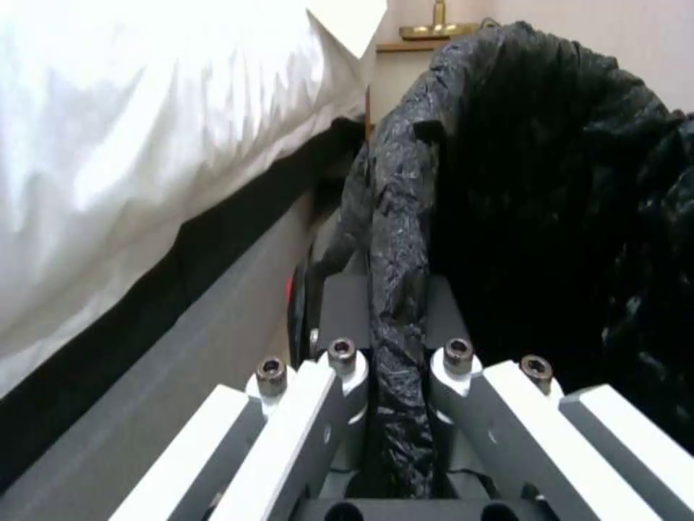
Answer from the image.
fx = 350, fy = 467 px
The surface at (454,92) appears at a camera distance of 4.9 inches.
Of the surface at (606,369) and the surface at (141,229), the more remote from the camera is the surface at (141,229).
Relative to the camera, the surface at (518,480) sits at a depth of 2.8 inches.
In the comparison between the surface at (270,289) and the surface at (222,140), the closer to the camera is the surface at (222,140).
The distance from the camera to the surface at (150,318) is 18.2 inches.
The distance separating the surface at (270,289) and the surface at (606,369) is roughly 24.9 inches.
